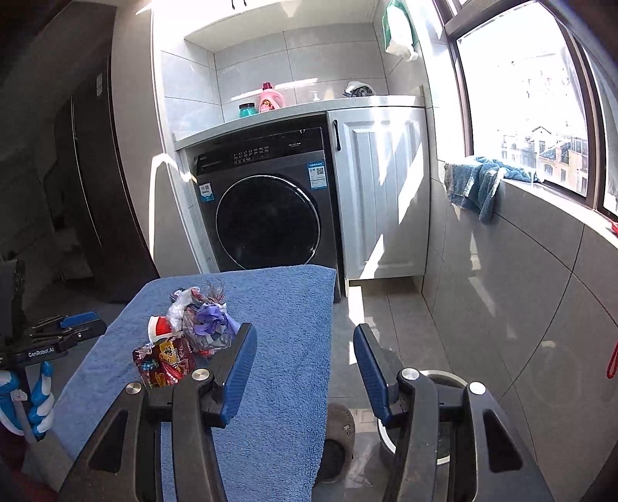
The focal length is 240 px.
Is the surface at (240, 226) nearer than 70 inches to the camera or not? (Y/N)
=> Y.
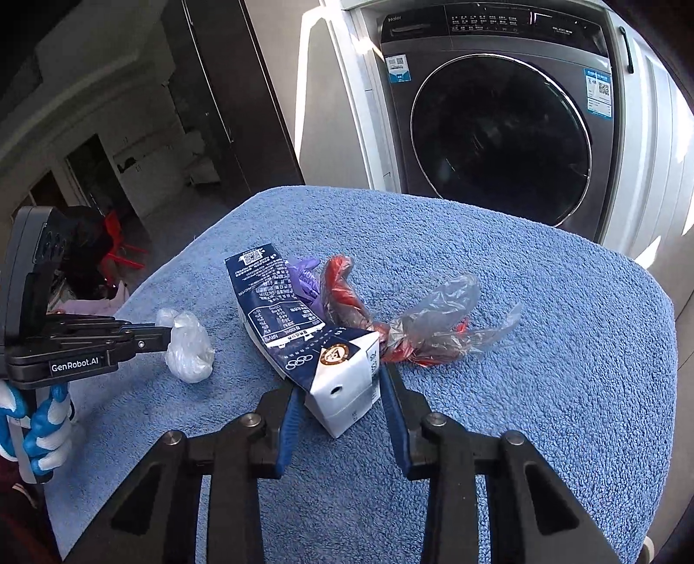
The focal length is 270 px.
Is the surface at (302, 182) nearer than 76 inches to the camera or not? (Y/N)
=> Y.
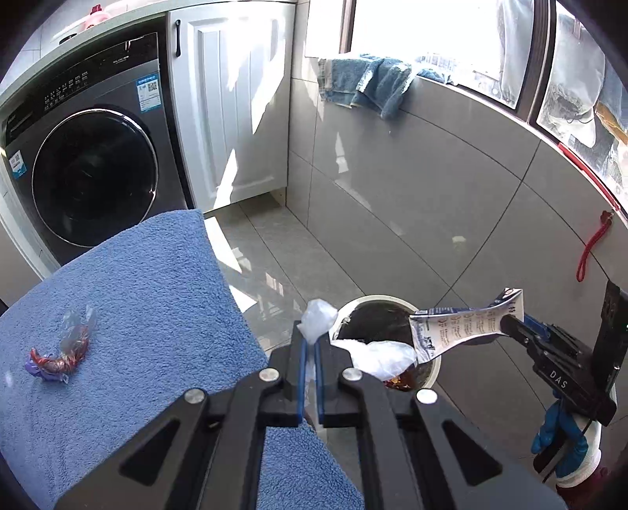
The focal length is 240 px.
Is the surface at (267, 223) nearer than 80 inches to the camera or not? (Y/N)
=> Y.
